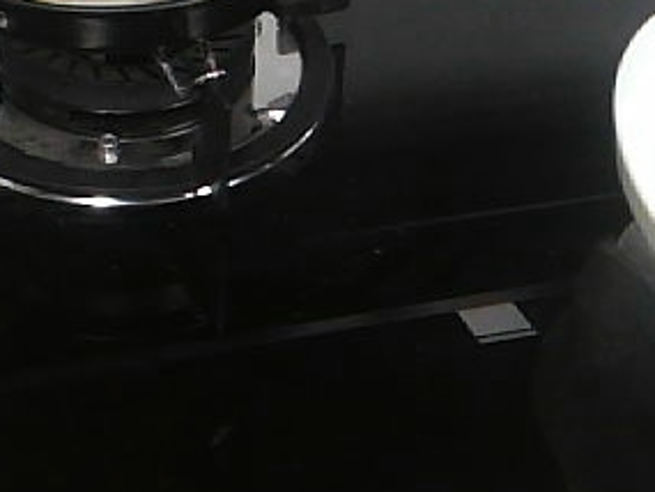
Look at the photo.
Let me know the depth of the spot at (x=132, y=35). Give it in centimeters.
38.0cm.
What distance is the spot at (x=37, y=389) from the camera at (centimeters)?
36.3cm.
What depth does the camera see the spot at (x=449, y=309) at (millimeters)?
402mm.
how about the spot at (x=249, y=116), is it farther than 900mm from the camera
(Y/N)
N.
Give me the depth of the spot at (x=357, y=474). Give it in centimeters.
35.1cm.
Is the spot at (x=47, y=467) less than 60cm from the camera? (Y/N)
Y.
